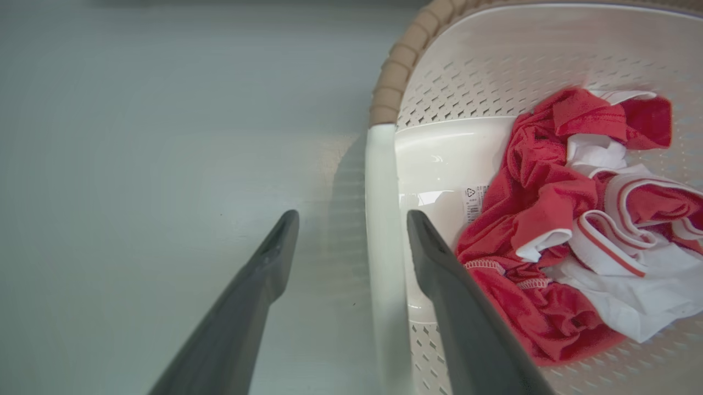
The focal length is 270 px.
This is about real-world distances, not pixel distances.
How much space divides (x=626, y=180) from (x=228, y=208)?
0.964ft

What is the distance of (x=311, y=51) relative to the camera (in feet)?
0.724

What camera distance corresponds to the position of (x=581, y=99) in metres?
0.189

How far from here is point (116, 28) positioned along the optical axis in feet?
0.627

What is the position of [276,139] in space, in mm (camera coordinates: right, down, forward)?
(-62, -58, 220)

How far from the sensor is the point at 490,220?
0.678 feet

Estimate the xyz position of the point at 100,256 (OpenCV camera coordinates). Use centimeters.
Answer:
(-19.7, 3.8, 20.2)

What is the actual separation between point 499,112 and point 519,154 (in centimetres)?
3.8

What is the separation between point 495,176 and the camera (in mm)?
223

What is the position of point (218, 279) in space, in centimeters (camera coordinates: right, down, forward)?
(-10.9, 5.8, 21.7)

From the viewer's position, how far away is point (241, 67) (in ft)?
0.698

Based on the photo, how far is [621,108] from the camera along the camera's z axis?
0.192m

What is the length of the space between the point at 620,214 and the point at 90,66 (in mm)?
396

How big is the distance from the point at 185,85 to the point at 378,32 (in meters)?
0.165

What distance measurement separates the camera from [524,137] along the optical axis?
21.2cm

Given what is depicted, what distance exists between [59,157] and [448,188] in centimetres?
30.4

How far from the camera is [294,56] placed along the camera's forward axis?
0.219 metres

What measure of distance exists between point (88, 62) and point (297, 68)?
0.516ft
